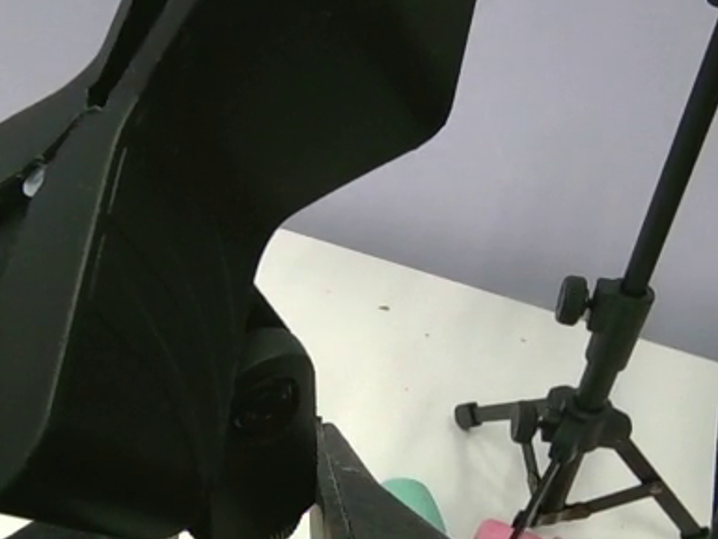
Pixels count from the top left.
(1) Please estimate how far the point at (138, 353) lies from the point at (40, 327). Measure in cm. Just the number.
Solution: 1.0
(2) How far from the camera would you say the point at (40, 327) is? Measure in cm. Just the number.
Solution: 6.2
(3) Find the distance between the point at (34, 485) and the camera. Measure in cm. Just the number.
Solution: 5.6
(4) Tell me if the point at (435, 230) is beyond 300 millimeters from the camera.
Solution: yes
